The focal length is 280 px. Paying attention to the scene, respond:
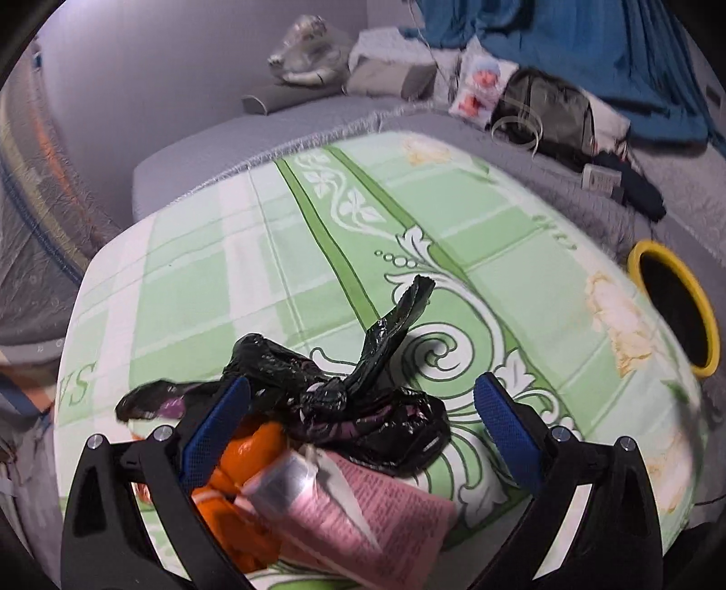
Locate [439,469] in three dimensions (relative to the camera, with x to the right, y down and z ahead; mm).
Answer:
(46, 105, 140)

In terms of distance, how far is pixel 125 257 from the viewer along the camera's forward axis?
300 mm

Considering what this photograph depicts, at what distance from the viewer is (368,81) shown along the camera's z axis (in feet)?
4.158

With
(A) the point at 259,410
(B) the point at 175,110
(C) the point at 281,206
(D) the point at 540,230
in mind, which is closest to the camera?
(A) the point at 259,410

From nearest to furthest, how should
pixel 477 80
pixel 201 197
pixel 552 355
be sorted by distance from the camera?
pixel 552 355, pixel 201 197, pixel 477 80

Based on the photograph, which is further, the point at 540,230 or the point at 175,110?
the point at 175,110

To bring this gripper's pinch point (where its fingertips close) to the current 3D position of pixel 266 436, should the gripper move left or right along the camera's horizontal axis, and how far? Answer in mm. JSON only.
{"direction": "left", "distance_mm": 49}

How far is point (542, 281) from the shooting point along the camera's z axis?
217 mm

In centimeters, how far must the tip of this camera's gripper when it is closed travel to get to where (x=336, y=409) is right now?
2.8

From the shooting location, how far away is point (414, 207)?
0.296m

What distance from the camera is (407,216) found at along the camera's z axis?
0.287 m

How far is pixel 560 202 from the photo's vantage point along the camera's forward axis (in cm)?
62.0

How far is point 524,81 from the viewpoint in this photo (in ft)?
2.412

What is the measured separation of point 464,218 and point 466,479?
24.6 cm

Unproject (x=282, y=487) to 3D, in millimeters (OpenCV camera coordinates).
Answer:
(-37, 88, 101)

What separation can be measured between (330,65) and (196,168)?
1.177m

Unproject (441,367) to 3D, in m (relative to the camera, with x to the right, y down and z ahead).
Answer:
(0.055, 0.050, 0.184)

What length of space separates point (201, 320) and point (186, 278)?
0.229 ft

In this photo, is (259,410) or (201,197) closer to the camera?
(259,410)

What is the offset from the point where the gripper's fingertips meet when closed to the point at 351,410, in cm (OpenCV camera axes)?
(-0.6, 2.6, 0.8)

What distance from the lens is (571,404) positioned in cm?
14.7

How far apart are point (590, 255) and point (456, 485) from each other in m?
0.272

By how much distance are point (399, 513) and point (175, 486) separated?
0.106 meters

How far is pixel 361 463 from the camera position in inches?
5.15

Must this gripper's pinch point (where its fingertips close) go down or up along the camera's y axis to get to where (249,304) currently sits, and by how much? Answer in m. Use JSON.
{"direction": "up", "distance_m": 0.026}

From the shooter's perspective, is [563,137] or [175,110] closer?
[563,137]

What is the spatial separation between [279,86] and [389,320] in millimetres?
1729
